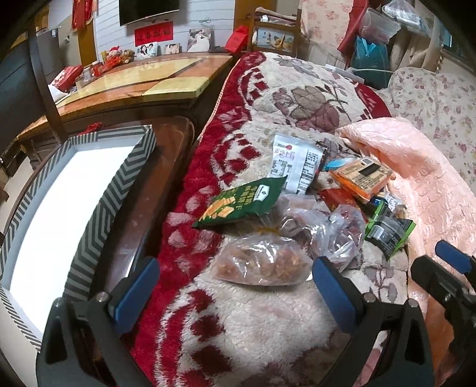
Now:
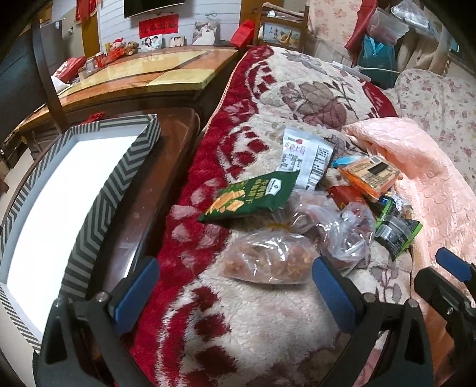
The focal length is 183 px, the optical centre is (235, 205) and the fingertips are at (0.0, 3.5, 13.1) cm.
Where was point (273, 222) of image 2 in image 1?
[262, 226]
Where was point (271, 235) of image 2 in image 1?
[261, 238]
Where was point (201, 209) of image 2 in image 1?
[196, 216]
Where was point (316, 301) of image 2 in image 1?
[309, 301]
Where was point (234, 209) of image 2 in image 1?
[225, 215]
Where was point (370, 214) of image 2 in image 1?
[359, 215]
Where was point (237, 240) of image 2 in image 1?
[229, 245]
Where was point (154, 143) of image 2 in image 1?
[150, 153]
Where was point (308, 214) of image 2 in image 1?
[295, 218]
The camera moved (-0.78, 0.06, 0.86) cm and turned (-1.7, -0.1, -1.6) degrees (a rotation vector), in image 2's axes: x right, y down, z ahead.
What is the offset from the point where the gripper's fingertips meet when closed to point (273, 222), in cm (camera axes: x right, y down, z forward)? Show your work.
Match in image 1: (262, 226)
Lens distortion: small
Without the rotation = (262, 226) rotated by (1.7, 0.1, 1.6) degrees = (262, 221)
Disparity in x = 262 − 273 = -11 px
Pixels from centre = 262 − 235 = 27 px
Depth = (focal length × move right − pixels from centre × move ahead) / disparity = (183 × (-0.78) − 27 × 0.86) / (-11) = (-142.74 − 23.22) / (-11) = -165.96 / (-11) = 15.1 cm
Right of the camera = (x − centre x) × depth / focal length = (273 − 235) × 15.1 / 183 = 3.1 cm
Down from the camera = (y − centre y) × depth / focal length = (222 − 205) × 15.1 / 183 = 1.4 cm
Offset = (right, down, depth) − fingertips = (3.1, 1.4, 15.1) − (0.0, 3.5, 13.1) = (3.1, -2.1, 2.0) cm
Between the fingers? no
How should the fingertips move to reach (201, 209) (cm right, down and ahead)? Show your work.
Match in image 1: (196, 216)
Lens distortion: small
Without the rotation = (196, 216) rotated by (1.7, 0.1, 1.6) degrees = (196, 209)
Disparity in x = 196 − 201 = -5 px, too small to triangulate
Depth by eye ≈ 19.7 cm
Right of the camera = (x − centre x) × depth / focal length = (201 − 235) × 19.7 / 183 = -3.7 cm
Down from the camera = (y − centre y) × depth / focal length = (209 − 205) × 19.7 / 183 = 0.4 cm
Offset = (right, down, depth) − fingertips = (-3.7, 0.4, 19.7) − (0.0, 3.5, 13.1) = (-3.7, -3.1, 6.6) cm
Between the fingers? no
